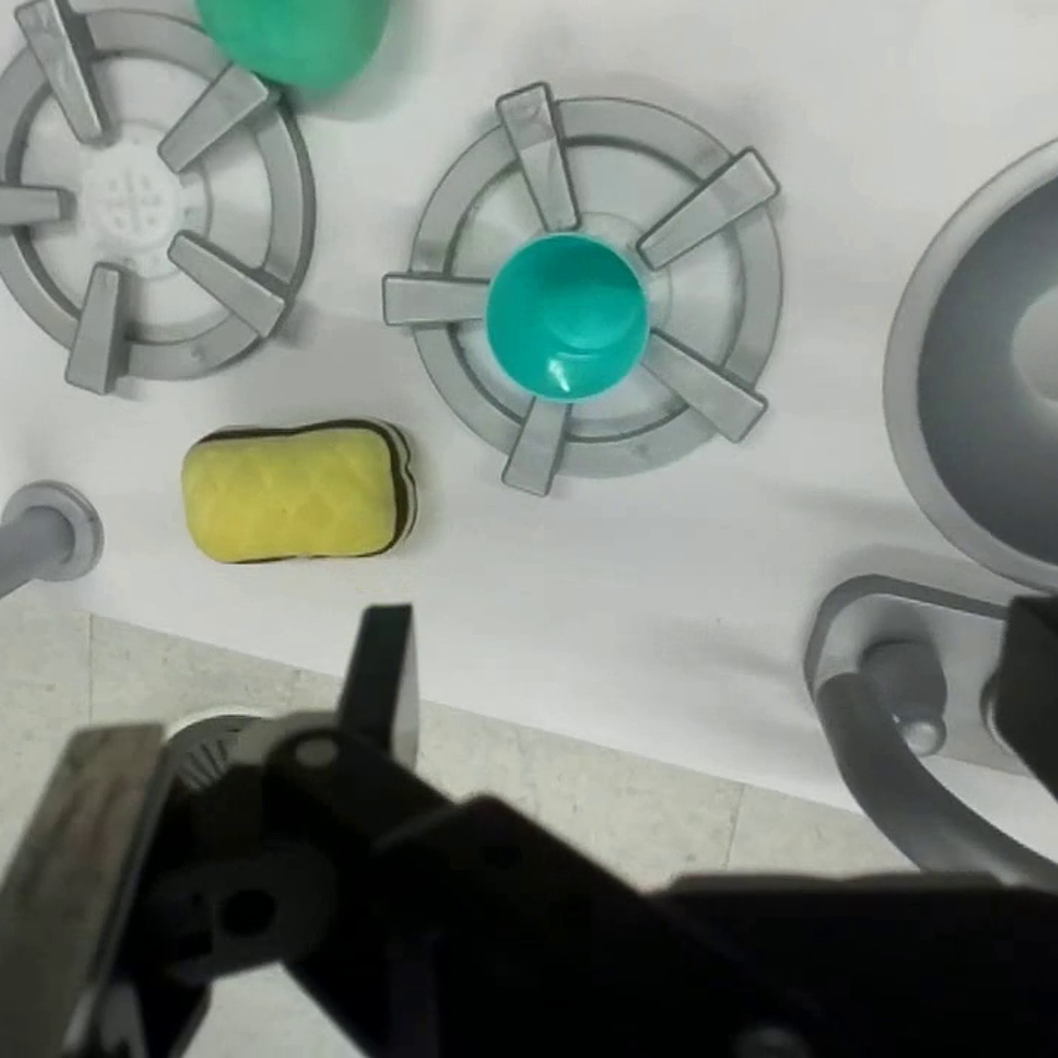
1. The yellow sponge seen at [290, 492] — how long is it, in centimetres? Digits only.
9.5
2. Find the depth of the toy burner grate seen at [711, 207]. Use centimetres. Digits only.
38.7
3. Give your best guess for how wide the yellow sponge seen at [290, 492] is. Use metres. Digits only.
0.053
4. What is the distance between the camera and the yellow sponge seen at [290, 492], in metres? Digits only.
0.430
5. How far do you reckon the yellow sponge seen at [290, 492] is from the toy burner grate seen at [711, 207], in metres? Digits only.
0.194
